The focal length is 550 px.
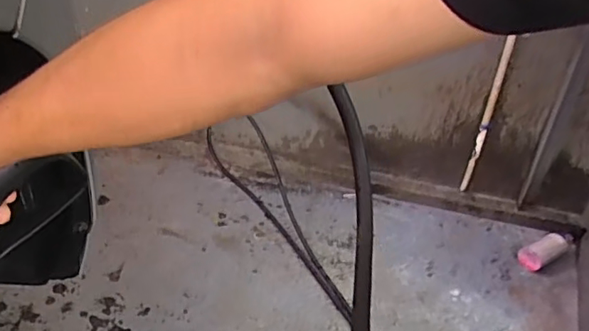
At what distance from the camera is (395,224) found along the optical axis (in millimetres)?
1711

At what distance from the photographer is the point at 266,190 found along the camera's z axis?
69.98 inches

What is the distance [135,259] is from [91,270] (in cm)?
12.8

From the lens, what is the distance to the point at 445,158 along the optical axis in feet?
5.819

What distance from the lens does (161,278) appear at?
1459 mm

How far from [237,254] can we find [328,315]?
0.326 m

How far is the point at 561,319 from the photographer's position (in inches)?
56.80

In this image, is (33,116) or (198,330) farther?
(198,330)

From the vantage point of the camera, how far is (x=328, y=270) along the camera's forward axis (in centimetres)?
153.5

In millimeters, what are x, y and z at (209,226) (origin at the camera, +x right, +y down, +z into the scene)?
(-265, 189, 1657)

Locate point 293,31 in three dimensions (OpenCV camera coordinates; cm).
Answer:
(-0.2, -6.9, 29.6)

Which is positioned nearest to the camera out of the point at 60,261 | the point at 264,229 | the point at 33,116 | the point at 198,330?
the point at 33,116

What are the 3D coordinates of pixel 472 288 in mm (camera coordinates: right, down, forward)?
(464, 333, 1520)

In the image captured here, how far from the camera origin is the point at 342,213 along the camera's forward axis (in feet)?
5.694

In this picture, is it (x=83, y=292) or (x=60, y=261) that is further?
(x=83, y=292)

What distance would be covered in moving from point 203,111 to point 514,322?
1330 mm

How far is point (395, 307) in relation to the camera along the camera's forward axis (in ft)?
4.688

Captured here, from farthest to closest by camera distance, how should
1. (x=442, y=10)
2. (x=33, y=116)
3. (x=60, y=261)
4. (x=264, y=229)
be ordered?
(x=264, y=229)
(x=60, y=261)
(x=33, y=116)
(x=442, y=10)

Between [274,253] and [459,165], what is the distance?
641 mm

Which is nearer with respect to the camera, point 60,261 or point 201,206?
point 60,261

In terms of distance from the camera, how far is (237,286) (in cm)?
146.6

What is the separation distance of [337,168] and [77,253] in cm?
110.6

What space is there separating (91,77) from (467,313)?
1.327 meters
